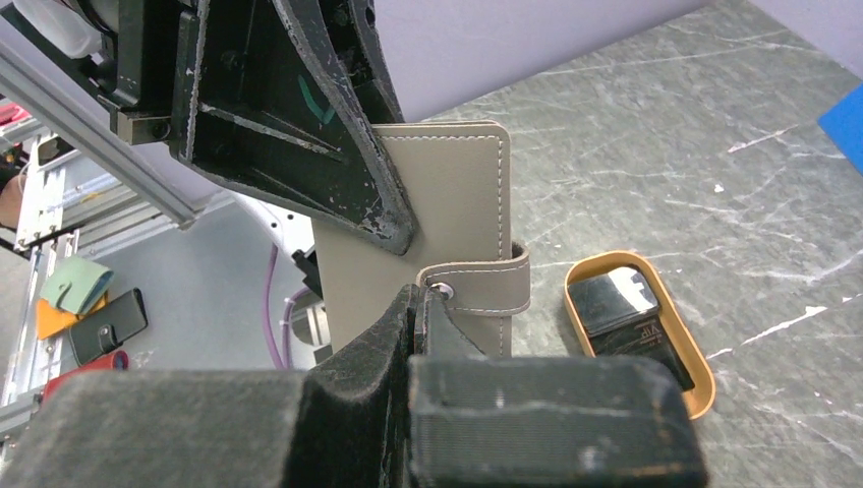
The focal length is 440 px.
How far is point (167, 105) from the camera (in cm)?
14.6
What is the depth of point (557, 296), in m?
0.542
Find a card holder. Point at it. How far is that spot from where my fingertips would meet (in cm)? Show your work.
Where the fingertips would meet: at (422, 297), depth ≈ 14.9 cm
Card holder: at (106, 329), depth ≈ 62.7 cm
Forward = object depth − fingertip depth = 62.7 − 14.9 = 47.8 cm
Right of the fingertips ≈ -47.3 cm
Down from the fingertips ≈ 10.8 cm
Total distance = √(forward² + right² + down²) = √(47.8² + (-47.3)² + 10.8²) = 68.1 cm
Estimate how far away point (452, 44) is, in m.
0.668
